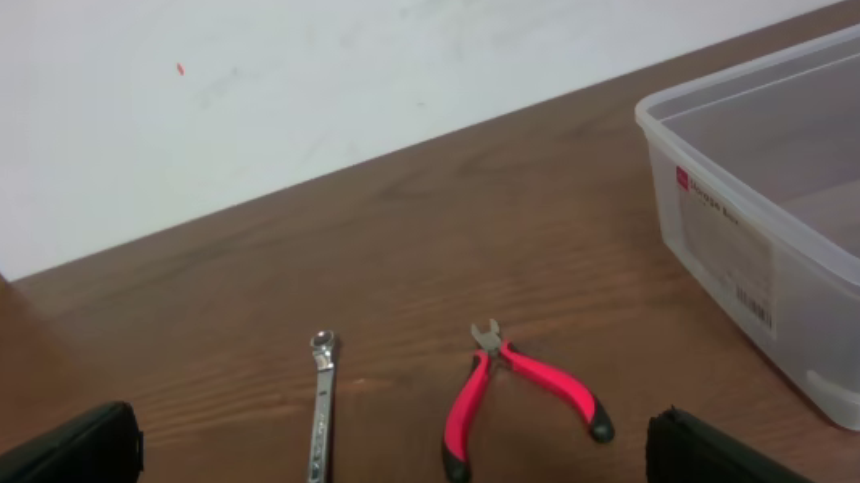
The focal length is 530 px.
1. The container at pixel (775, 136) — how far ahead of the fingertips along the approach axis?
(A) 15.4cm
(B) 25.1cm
(B) 25.1cm
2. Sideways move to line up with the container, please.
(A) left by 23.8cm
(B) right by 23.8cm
(B) right by 23.8cm
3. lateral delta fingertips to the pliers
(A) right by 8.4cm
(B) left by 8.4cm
(A) right by 8.4cm
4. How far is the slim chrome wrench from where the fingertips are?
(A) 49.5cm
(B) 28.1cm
(B) 28.1cm
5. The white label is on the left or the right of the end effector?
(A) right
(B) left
(A) right
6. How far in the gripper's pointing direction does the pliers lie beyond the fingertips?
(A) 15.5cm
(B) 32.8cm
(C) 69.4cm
(A) 15.5cm
